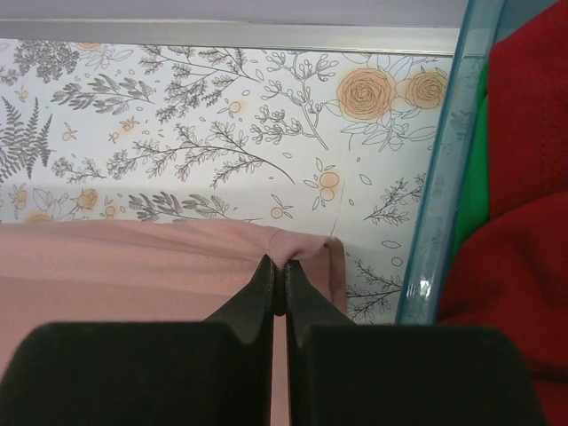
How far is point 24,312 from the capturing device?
0.28 meters

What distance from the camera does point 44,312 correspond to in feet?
0.91

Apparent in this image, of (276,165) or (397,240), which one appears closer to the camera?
(397,240)

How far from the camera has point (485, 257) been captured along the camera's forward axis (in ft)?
0.43

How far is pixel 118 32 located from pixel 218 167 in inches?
6.79

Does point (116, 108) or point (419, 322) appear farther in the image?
point (116, 108)

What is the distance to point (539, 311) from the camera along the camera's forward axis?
12.6cm

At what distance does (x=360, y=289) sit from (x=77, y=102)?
290 mm

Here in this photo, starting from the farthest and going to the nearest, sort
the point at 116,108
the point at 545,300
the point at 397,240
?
the point at 116,108, the point at 397,240, the point at 545,300

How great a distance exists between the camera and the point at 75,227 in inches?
10.52

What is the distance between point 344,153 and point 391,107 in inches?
1.72

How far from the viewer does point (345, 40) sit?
254 millimetres

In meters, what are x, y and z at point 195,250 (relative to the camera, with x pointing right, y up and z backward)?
(-0.055, -0.021, -0.217)

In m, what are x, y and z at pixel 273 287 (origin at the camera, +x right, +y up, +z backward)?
(-0.003, -0.021, -0.105)

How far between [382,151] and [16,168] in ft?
1.05

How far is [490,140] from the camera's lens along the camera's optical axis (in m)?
0.13

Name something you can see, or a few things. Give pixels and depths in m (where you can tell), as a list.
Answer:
- teal tub (438, 222): 0.142 m
- pink hem (301, 244)

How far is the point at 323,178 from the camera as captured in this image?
0.24 m
